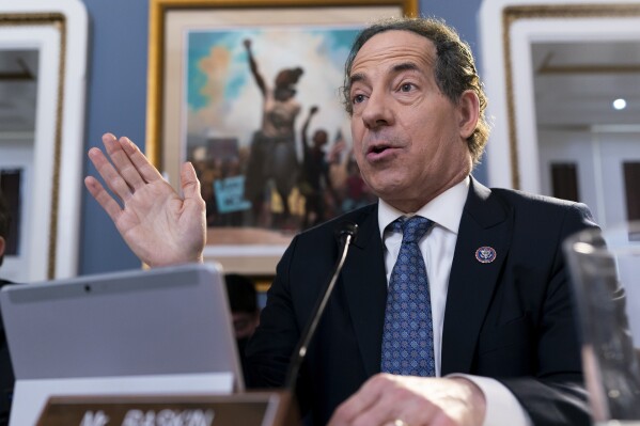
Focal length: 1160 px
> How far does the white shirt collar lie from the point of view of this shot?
1.54m.
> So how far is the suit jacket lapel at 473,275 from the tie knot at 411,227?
0.13m.
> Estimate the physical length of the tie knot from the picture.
0.05m.
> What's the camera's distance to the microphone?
1.15m.
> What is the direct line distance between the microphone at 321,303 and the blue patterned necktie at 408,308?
0.31m.
